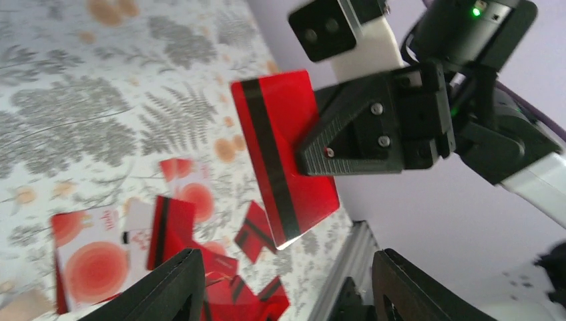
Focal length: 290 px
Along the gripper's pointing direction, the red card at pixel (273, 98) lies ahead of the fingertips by 0.07 m.
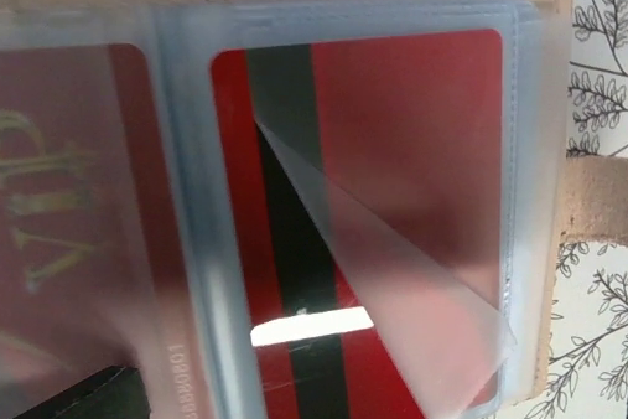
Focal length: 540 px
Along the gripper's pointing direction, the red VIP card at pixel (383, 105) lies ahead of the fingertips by 0.02 m.
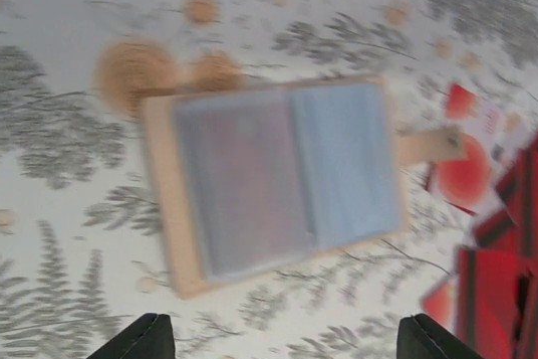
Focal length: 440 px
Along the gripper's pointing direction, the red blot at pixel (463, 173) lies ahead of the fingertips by 0.22 m.
